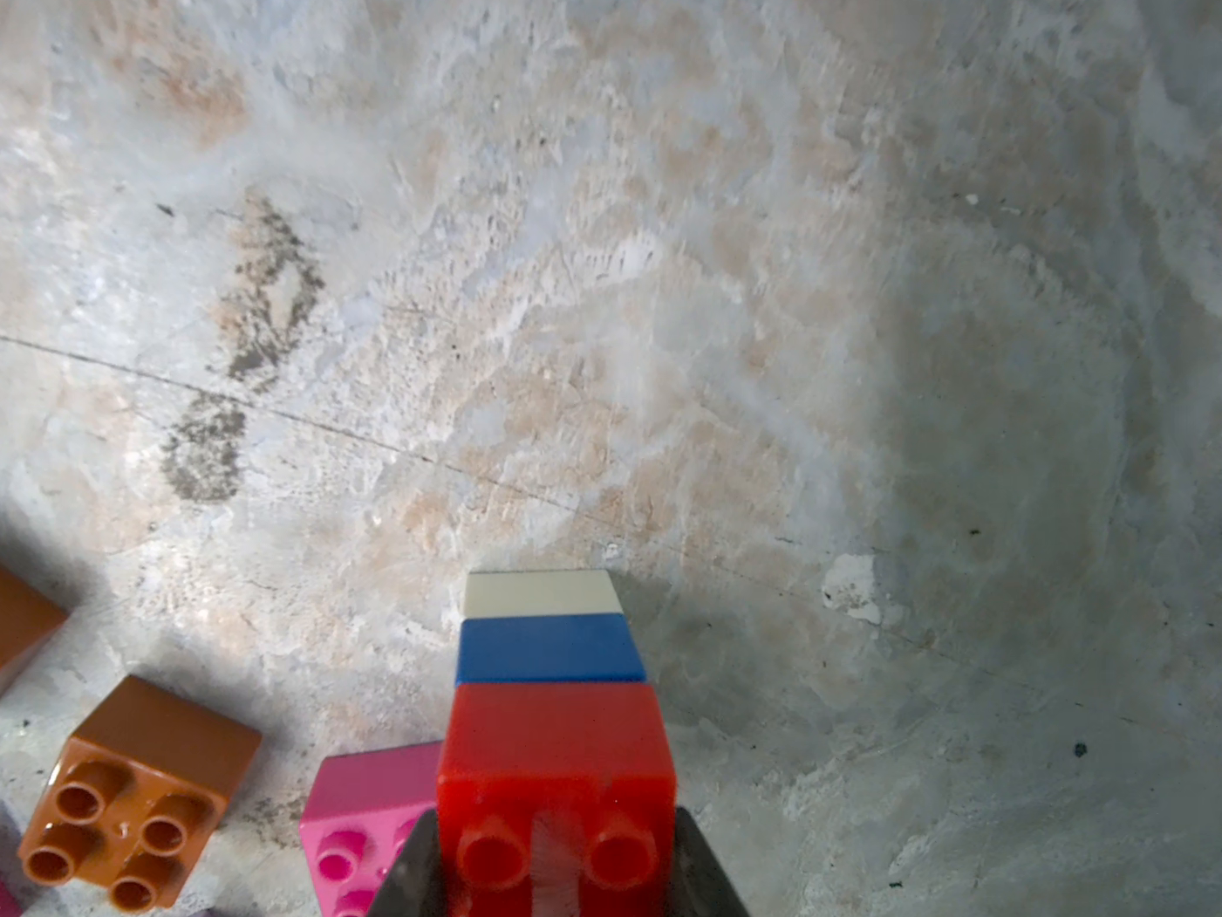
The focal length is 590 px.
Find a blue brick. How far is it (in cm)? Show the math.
Position in the image: (520, 646)
Endpoints: (458, 649), (634, 647)
Size in the image = √((634 − 458)² + (649 − 647)²) = 176 px
Physical size ≈ 3.1 cm
Depth = focal length × physical size / size in the image = 590 × 3.1 / 176 = 10.4 cm
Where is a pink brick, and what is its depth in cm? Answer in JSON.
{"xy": [374, 791], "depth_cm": 12.8}
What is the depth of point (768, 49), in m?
0.103
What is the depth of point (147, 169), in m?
0.101
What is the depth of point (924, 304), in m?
0.120
